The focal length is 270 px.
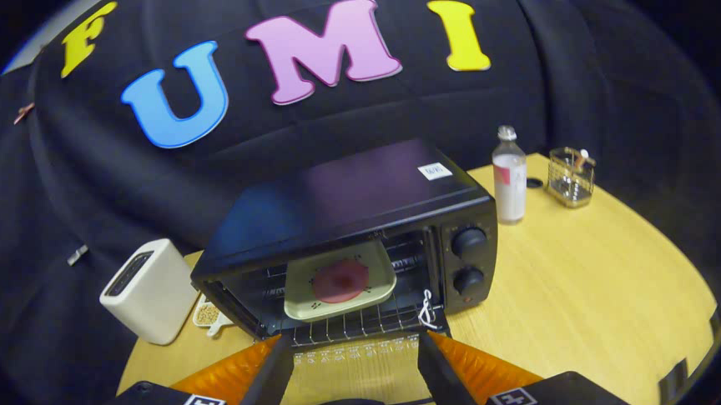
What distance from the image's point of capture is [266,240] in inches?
10.45

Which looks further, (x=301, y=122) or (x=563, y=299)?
(x=301, y=122)

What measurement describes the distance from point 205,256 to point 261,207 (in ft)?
0.344

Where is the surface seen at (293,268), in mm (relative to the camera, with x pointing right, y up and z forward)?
(-98, -110, 378)

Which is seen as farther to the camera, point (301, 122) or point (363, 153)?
point (301, 122)

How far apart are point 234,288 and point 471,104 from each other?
2.691ft

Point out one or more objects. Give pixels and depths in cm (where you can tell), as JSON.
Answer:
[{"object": "pale tray", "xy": [340, 284], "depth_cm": 32.5}, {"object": "table", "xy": [584, 303]}, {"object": "clear holder", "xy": [572, 177]}, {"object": "wire rack", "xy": [350, 320]}, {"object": "small cork-like mat", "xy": [211, 315], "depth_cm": 40.2}, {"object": "white box-shaped appliance", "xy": [148, 291], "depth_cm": 36.1}]

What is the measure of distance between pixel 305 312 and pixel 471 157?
0.758 metres

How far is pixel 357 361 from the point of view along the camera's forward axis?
0.287 meters

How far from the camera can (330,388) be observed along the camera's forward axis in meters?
0.255

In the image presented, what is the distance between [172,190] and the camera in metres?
0.706

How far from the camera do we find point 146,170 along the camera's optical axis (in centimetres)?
65.3

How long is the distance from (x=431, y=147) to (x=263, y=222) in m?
0.262

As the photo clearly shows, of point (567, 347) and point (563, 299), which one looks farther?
point (563, 299)

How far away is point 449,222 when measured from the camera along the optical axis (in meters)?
0.233

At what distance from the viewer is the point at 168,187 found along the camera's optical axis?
0.699 meters

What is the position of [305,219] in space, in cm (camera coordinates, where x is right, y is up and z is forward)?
(-5.7, -2.0, 28.1)

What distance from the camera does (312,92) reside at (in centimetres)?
67.0
